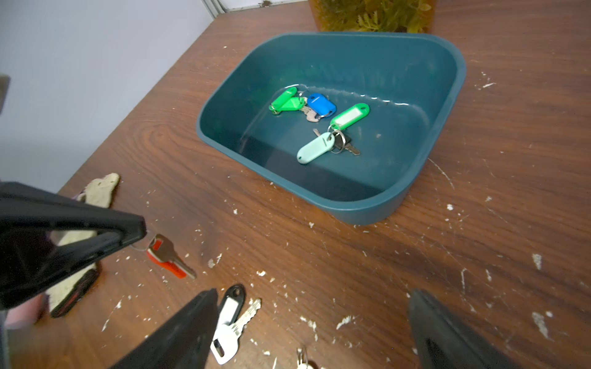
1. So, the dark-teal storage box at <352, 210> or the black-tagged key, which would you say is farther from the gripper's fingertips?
The black-tagged key
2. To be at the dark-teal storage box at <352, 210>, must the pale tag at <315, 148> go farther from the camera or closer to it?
Closer
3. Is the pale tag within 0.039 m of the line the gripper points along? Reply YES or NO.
YES
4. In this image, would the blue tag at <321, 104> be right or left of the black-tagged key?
Right
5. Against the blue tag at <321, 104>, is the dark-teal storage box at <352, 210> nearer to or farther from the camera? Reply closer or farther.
Closer
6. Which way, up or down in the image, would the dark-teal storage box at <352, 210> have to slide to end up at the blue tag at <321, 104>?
Up
